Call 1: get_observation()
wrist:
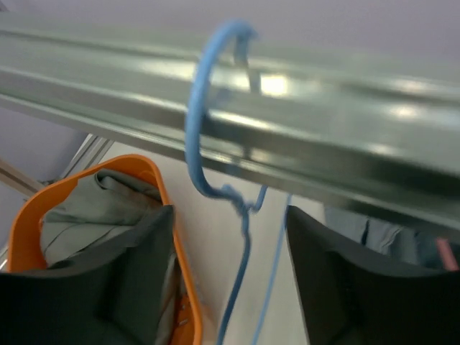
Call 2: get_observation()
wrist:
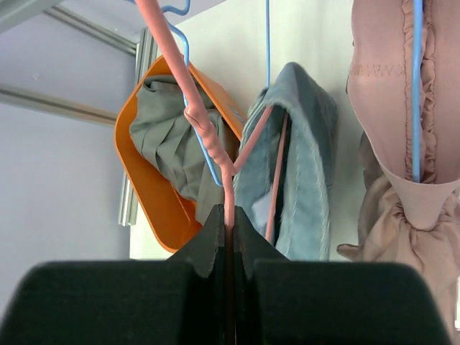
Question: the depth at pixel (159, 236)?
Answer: 565 millimeters

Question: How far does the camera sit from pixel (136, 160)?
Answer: 678 millimeters

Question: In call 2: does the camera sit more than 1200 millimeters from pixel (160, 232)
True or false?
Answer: false

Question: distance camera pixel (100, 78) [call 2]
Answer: 856 millimeters

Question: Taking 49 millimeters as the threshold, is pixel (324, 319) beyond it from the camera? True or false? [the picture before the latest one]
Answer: true

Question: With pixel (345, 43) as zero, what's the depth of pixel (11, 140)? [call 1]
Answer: 195 millimeters

